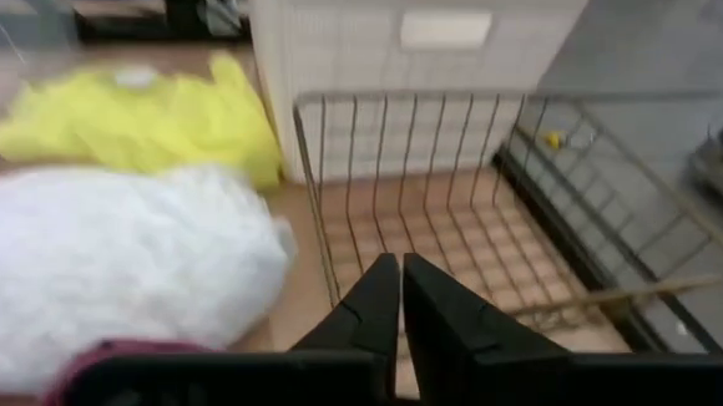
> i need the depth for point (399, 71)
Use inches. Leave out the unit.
14.1
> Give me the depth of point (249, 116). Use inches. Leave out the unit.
15.7
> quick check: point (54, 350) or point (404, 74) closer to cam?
point (54, 350)
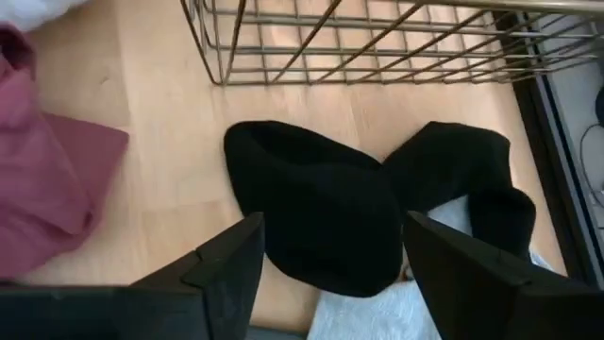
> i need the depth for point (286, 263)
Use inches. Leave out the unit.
7.2
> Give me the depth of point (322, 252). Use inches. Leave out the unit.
7.2
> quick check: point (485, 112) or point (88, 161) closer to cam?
point (88, 161)
